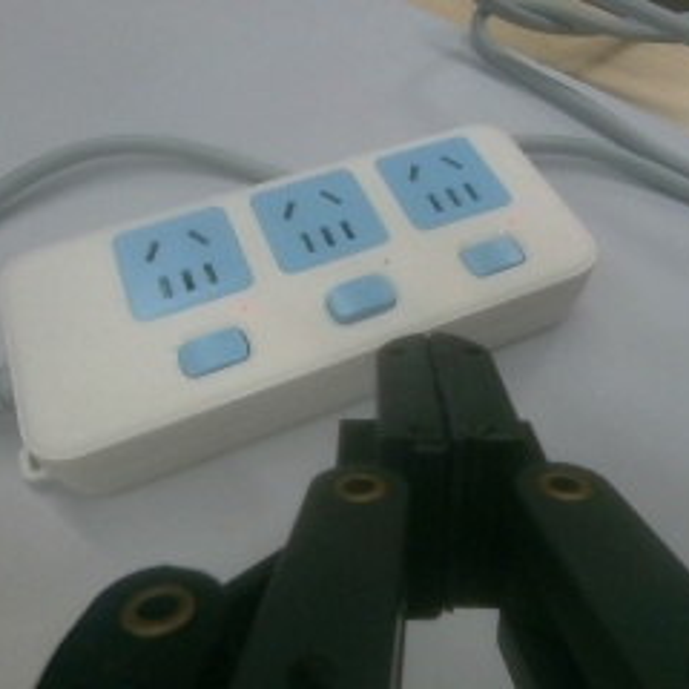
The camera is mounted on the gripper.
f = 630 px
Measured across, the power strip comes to 7 centimeters.
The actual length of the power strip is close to 17 centimeters.
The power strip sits 17 centimeters from the camera.
